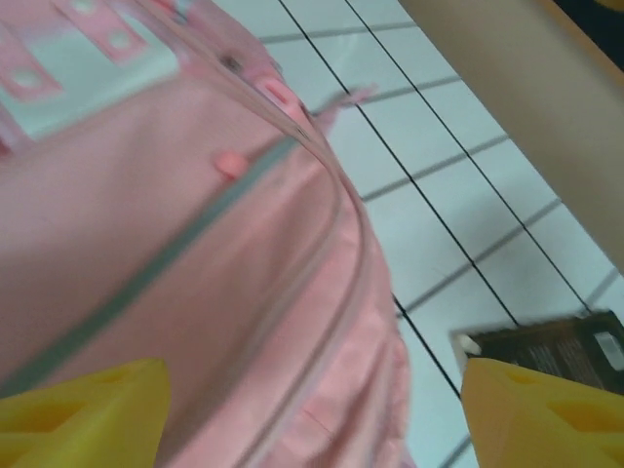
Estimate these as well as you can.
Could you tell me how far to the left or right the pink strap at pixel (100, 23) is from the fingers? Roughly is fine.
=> 14 centimetres to the left
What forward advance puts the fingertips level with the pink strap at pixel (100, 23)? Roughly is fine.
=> about 21 centimetres
